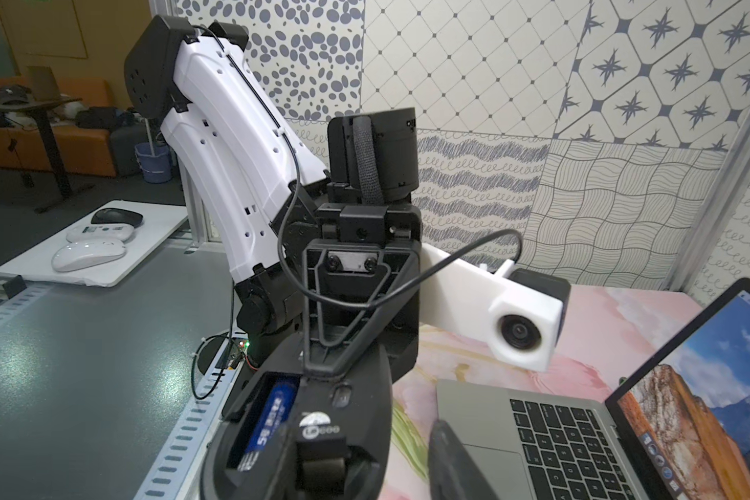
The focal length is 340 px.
Of the laptop @ [565, 452] and the wireless mouse receiver @ [322, 438], the object with the larger distance to the gripper's fingertips is the laptop.
Which way the upturned black mouse @ [365, 387] moves to reach the laptop @ [565, 452], left or right in the image: right.
Pushing the laptop @ [565, 452] to the upturned black mouse @ [365, 387] moves it, in depth from the camera, closer
